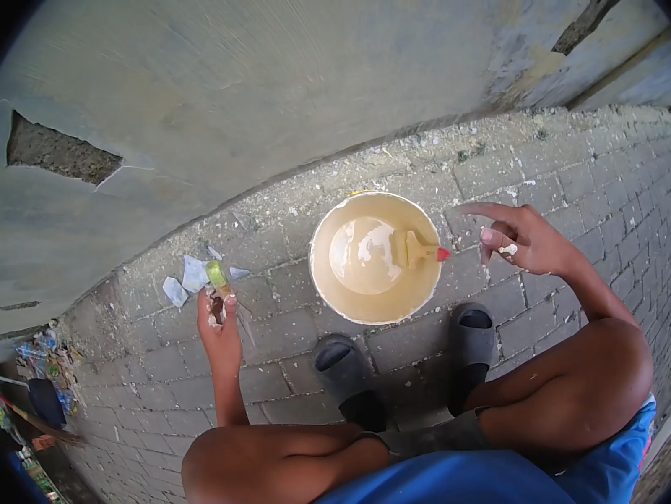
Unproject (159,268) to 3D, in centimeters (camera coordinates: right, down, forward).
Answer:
(-47.9, 4.5, 58.0)

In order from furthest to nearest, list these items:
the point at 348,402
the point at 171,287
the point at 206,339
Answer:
the point at 171,287 > the point at 348,402 > the point at 206,339

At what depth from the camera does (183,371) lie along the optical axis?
580mm

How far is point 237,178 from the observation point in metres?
0.450

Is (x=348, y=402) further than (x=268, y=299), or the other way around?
(x=268, y=299)

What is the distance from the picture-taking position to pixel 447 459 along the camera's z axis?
193 millimetres

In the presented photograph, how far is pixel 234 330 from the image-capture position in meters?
0.344

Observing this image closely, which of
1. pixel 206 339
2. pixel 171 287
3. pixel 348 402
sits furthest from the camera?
pixel 171 287

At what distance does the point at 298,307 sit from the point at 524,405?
0.480 meters

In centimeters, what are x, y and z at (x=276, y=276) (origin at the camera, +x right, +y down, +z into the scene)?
(-13.2, 5.6, 57.0)

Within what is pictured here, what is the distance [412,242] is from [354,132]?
229mm

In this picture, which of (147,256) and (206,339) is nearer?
(206,339)

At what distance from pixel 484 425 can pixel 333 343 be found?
347 millimetres

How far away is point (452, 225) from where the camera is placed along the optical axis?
538mm

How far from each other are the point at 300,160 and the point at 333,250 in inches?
7.78

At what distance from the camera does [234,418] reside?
0.320 meters

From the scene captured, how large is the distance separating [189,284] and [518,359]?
0.863 m

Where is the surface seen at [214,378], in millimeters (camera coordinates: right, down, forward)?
(-185, 189, 325)

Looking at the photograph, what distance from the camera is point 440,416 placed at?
51.0 cm

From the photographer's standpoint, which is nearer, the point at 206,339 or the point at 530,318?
the point at 206,339

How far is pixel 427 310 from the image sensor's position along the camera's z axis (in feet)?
1.770

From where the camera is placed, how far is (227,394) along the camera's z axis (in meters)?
0.320

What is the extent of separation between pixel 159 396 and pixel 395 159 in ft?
3.137
